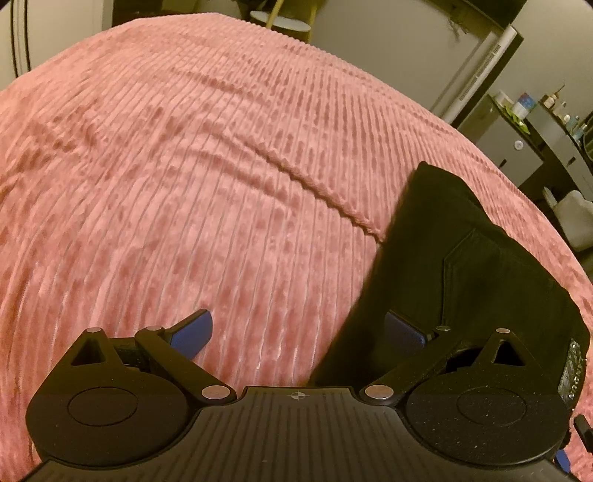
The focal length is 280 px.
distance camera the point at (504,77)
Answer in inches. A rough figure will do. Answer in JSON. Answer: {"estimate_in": 48}
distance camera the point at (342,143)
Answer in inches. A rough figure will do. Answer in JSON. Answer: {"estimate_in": 12}
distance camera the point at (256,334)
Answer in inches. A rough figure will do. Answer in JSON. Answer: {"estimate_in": 7}
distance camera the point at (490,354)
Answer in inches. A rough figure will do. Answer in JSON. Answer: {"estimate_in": 3}
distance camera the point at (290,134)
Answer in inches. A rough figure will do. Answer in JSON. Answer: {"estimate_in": 11}
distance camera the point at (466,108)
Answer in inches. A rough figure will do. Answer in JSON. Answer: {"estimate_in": 55}
